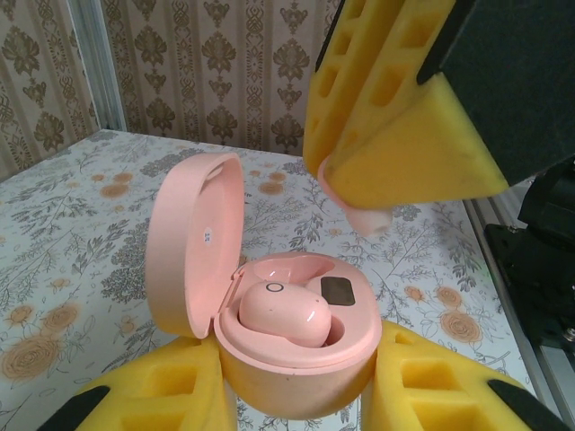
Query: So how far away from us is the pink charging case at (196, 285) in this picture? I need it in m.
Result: Roughly 0.078 m.
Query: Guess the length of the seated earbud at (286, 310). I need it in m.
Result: Roughly 0.021 m.
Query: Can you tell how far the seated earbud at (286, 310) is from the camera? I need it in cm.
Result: Roughly 7.5 cm.
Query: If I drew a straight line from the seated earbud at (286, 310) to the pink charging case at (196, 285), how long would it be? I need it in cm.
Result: Roughly 2.1 cm.
